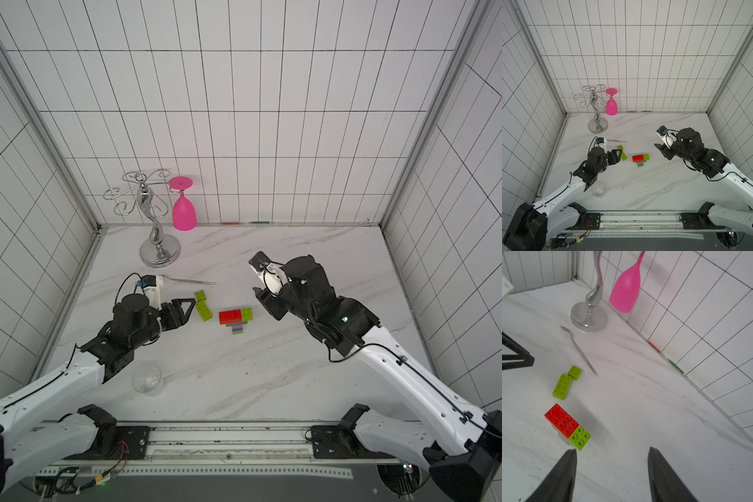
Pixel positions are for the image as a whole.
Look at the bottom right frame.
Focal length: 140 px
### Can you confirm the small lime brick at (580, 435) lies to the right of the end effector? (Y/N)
N.

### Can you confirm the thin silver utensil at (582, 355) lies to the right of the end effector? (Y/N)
N.

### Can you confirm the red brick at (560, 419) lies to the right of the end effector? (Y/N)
N.

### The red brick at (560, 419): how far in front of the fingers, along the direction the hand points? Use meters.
0.148m.

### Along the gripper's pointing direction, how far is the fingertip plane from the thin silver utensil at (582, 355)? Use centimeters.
39.5cm.

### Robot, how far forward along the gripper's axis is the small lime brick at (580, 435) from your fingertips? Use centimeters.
13.2cm.

